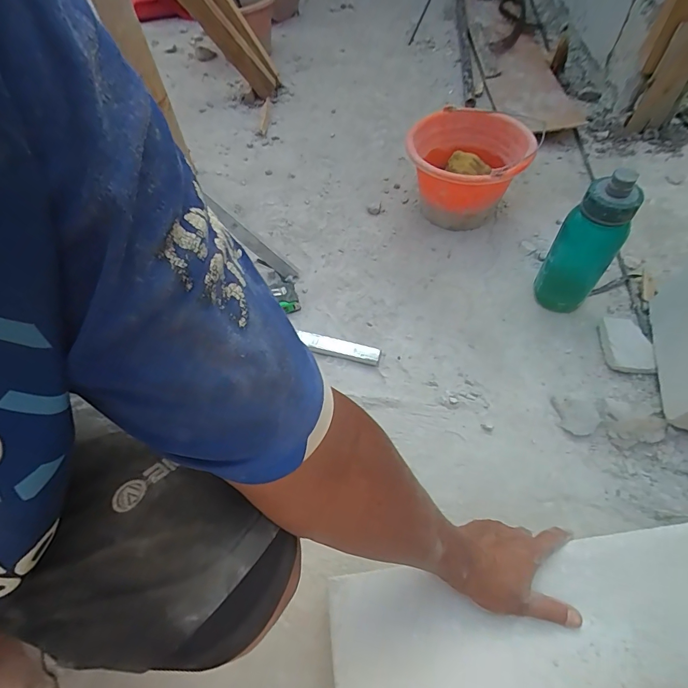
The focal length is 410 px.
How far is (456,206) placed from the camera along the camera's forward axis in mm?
889

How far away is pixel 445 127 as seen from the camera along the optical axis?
920 millimetres

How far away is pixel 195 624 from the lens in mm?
228

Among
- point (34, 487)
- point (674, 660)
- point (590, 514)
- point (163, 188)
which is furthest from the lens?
point (590, 514)

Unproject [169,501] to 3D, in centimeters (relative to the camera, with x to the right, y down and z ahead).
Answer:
(-10.8, 9.7, 25.1)

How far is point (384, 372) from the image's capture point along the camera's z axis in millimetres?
721

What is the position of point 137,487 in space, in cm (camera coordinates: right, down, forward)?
(-13.1, 9.0, 25.7)

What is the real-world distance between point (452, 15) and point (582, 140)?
1.255m

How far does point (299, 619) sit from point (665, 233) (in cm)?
102.0

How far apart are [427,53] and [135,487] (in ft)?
5.788

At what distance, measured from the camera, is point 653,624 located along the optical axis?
16.70 inches

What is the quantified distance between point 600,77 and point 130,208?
5.443ft

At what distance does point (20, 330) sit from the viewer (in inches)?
5.38

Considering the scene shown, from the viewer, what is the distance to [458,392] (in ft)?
2.251

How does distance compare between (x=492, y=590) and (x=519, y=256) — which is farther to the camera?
(x=519, y=256)

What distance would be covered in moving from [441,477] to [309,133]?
104.7 centimetres

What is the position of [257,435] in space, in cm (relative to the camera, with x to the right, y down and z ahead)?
(-4.2, 4.5, 19.9)

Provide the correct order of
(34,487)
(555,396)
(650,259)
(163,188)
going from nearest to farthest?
(163,188)
(34,487)
(555,396)
(650,259)

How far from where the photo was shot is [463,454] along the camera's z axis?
63.4 cm

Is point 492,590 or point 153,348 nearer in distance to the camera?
point 153,348

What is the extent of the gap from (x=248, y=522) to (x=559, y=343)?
2.212 ft

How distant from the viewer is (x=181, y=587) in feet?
0.760

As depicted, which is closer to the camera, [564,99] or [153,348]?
[153,348]
